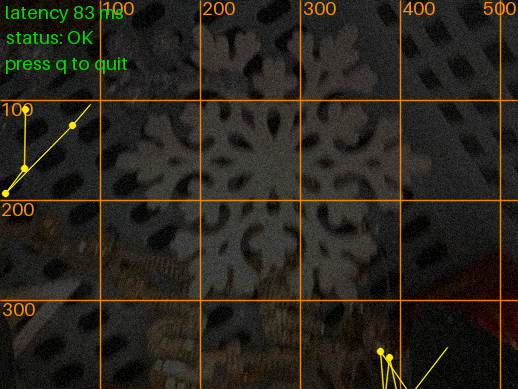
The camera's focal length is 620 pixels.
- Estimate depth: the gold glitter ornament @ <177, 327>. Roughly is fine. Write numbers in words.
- eighteen centimetres
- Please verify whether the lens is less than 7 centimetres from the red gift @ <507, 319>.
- no
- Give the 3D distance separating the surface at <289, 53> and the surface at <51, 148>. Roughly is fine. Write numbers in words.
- eight centimetres
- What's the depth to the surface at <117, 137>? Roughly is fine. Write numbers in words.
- eighteen centimetres
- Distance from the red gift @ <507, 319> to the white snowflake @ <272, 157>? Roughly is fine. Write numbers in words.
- seven centimetres
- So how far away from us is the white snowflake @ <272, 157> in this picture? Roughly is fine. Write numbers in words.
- eighteen centimetres
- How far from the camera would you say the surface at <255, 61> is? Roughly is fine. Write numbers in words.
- eighteen centimetres
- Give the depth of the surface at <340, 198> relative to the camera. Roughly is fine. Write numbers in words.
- eighteen centimetres
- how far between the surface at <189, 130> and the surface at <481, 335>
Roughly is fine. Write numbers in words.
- eleven centimetres
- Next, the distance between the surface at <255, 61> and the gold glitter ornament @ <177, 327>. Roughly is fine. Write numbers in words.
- eight centimetres
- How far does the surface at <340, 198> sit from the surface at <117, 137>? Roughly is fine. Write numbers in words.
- seven centimetres
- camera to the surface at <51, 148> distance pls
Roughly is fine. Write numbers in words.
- eighteen centimetres
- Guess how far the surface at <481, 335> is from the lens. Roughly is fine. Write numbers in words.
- eight centimetres
